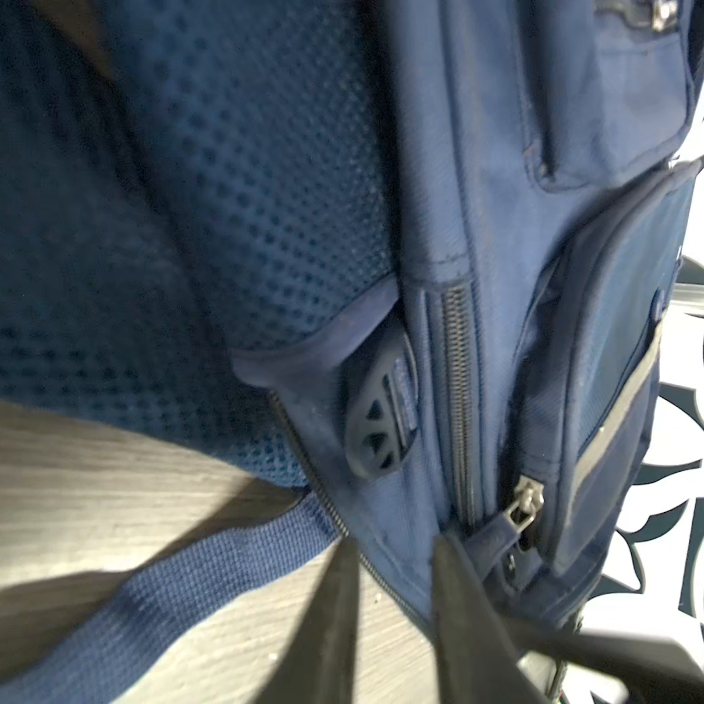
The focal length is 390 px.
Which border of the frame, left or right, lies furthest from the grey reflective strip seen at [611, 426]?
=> left
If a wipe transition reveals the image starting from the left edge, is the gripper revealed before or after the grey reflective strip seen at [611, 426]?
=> before
